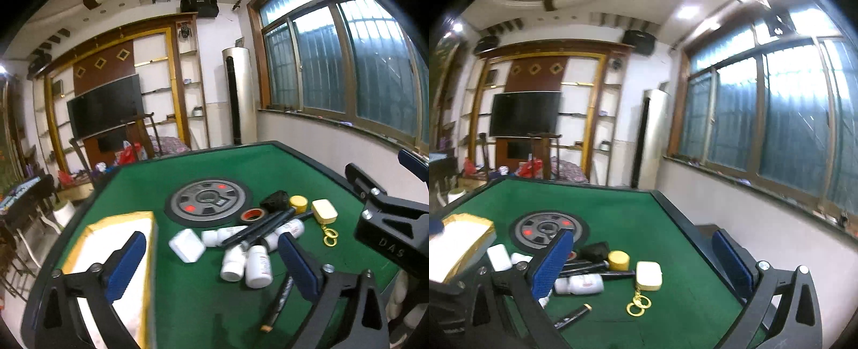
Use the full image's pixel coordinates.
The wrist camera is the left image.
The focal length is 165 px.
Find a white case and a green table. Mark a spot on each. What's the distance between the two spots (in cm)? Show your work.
White case: pixel (188, 244), depth ≈ 24.1 cm
Green table: pixel (188, 166), depth ≈ 63.8 cm
Difference in the image plane ≈ 17.2 cm
Depth difference = 63.8 - 24.1 = 39.7 cm
Total distance = √(difference in the image plane² + depth difference²) = √(17.2² + 39.7²) = 43.3 cm
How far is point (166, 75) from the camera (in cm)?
183.1
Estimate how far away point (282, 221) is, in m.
0.269
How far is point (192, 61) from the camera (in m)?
1.787
